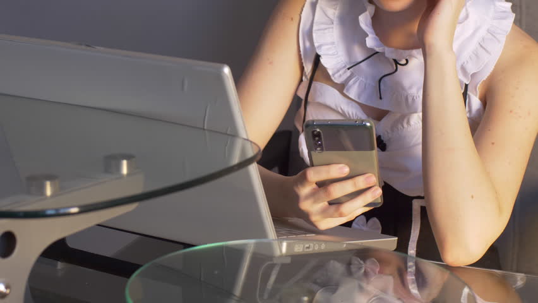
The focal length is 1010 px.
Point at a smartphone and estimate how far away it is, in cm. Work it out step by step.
Location: (344, 149)
Edges: (316, 120), (382, 203)
Size in the image = sqrt((382 - 316)^2 + (203 - 120)^2) = 106 px
Physical size ≈ 11.4 cm
Depth = focal length * physical size / size in the image = 1010 * 11.4 / 106 = 108.6 cm
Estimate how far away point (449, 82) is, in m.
1.195
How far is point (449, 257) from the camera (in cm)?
118.7
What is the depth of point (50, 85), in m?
0.949
